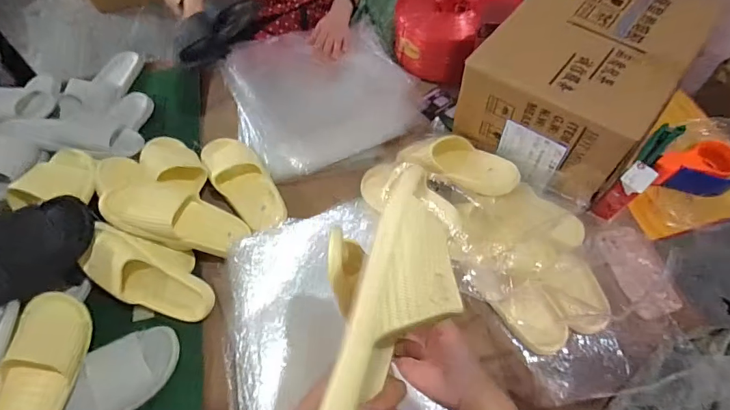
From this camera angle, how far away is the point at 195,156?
85.3cm

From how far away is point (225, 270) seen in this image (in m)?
0.734

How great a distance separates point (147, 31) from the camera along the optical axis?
2.017m

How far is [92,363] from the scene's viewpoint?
24.89 inches

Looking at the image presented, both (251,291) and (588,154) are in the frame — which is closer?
(588,154)

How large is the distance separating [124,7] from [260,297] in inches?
77.03

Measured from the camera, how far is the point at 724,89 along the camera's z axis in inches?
51.63

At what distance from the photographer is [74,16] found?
6.561 ft

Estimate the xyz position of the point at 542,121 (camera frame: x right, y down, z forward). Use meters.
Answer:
(0.277, -0.131, 0.642)

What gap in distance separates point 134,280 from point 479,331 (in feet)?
1.887

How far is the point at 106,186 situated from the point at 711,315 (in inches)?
60.56

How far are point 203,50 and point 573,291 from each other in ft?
2.641

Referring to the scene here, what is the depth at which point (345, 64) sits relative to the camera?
0.934m

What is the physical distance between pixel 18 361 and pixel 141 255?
0.208 meters

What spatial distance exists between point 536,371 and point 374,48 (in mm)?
740

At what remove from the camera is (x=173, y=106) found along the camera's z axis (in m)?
0.956

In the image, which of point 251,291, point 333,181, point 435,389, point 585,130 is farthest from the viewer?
point 333,181

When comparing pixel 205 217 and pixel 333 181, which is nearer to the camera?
pixel 205 217

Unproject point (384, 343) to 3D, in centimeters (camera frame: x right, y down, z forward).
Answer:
(1.7, 11.7, 34.8)

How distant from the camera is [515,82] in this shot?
635 mm

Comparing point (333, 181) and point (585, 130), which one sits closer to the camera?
point (585, 130)

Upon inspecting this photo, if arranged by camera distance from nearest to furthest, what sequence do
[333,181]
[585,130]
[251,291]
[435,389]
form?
[435,389]
[585,130]
[251,291]
[333,181]

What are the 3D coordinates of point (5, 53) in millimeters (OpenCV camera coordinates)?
(-945, -397, 1078)
